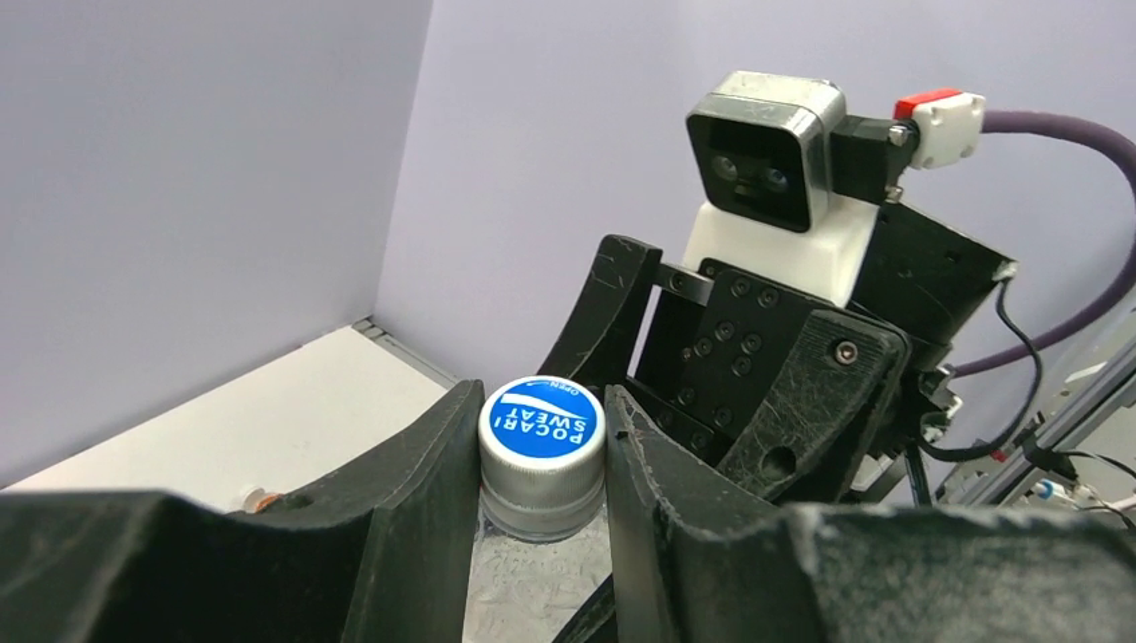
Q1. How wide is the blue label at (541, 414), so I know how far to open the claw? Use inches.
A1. 0.9 inches wide.

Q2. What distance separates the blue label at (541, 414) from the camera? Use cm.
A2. The camera is 13.1 centimeters from the blue label at (541, 414).

